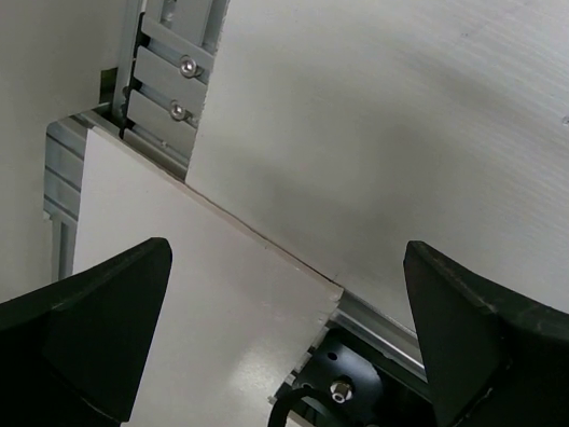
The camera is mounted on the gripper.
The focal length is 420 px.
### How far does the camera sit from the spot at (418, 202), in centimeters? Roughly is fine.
20 centimeters.

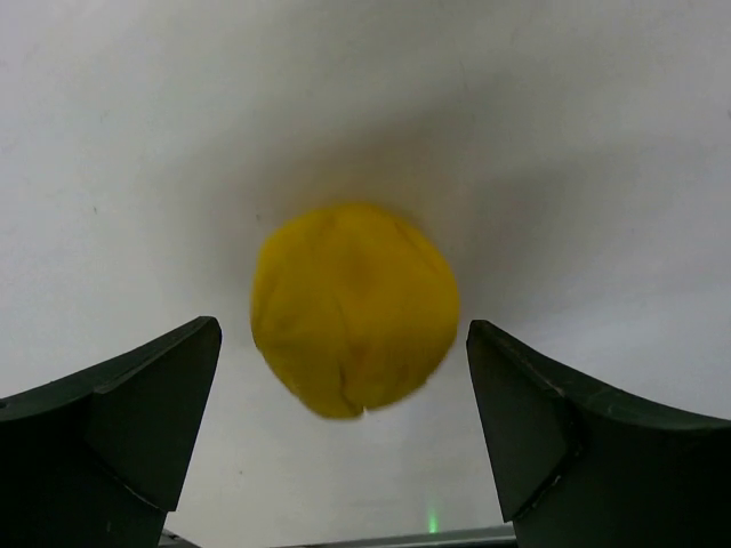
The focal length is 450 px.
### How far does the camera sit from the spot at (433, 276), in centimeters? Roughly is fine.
13 centimeters.

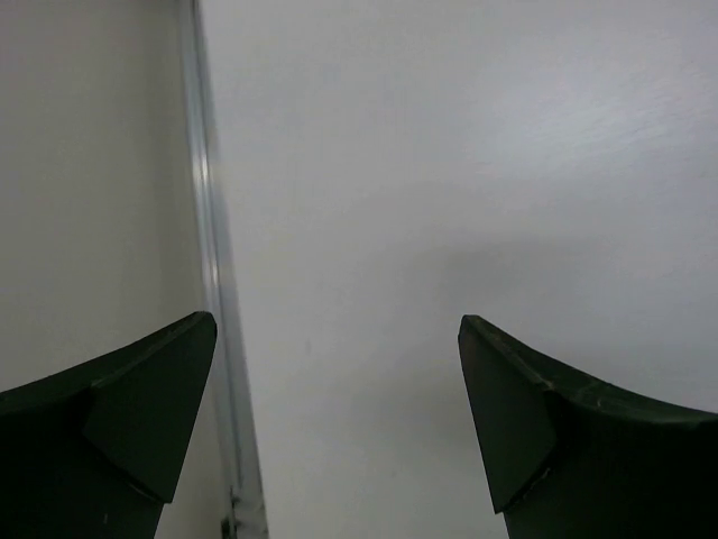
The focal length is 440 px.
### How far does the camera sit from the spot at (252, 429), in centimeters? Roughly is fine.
49 centimeters.

